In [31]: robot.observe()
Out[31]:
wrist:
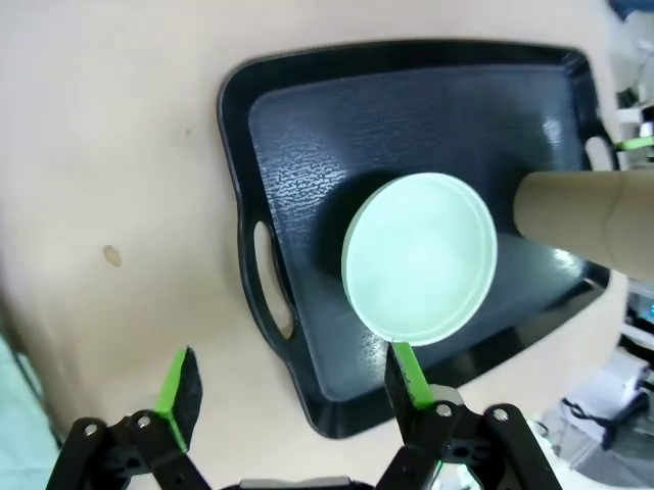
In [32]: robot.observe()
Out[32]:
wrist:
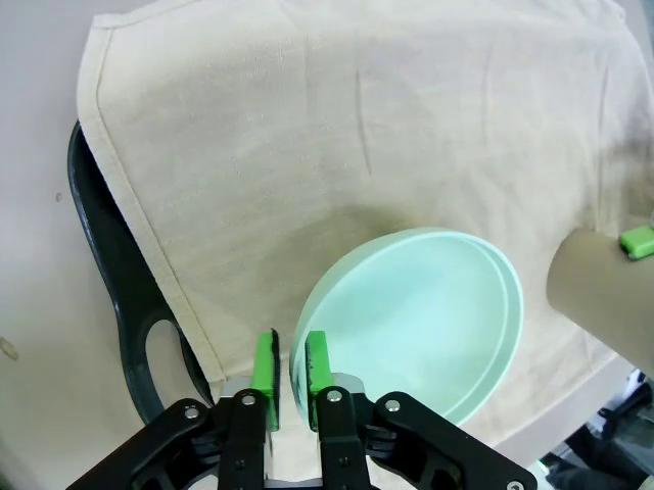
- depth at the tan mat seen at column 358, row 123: 0.169m
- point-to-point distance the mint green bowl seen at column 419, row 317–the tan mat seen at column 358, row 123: 0.103m
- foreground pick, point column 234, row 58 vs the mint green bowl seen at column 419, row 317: Point column 234, row 58
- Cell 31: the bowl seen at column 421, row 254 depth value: 0.236m
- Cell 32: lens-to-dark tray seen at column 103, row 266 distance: 0.136m
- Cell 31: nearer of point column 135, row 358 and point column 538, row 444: Point column 538, row 444
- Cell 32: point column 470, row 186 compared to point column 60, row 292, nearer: Point column 60, row 292
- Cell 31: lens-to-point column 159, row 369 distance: 0.251m
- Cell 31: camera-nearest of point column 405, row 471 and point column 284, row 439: Point column 405, row 471
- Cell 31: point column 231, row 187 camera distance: 0.245m
